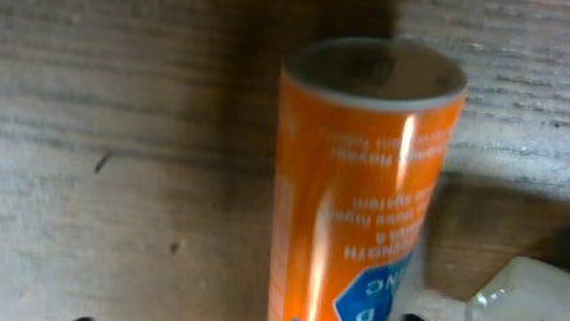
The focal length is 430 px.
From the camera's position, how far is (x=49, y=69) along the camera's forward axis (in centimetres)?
7.8

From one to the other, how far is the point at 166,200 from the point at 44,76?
3.7 centimetres

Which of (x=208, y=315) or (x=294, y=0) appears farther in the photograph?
(x=208, y=315)

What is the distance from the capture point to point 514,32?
0.259 ft

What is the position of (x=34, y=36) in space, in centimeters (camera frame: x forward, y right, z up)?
(7.5, -4.5, 2.2)

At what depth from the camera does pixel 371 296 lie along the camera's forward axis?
0.235ft

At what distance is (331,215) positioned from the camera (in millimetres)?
63

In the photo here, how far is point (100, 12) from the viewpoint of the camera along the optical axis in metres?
0.073

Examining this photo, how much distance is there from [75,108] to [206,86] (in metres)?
0.027

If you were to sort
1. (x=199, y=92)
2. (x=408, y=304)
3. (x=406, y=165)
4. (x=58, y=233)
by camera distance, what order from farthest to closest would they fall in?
1. (x=408, y=304)
2. (x=58, y=233)
3. (x=199, y=92)
4. (x=406, y=165)

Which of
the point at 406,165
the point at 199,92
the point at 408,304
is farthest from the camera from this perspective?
the point at 408,304

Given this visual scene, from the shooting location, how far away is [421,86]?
2.38 inches

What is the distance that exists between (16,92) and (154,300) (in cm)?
6.8

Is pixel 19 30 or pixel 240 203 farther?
pixel 240 203

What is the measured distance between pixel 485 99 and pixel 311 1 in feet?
0.129

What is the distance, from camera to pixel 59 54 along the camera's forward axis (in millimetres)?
77

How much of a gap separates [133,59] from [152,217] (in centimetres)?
4.0

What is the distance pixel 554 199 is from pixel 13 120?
120mm

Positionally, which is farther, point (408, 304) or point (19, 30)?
point (408, 304)

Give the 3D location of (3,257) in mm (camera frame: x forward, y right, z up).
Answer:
(107, -76, -26)

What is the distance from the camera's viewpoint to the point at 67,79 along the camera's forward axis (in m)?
0.080

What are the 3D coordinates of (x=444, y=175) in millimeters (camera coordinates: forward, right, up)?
(97, 35, -3)

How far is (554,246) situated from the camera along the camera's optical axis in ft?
0.365
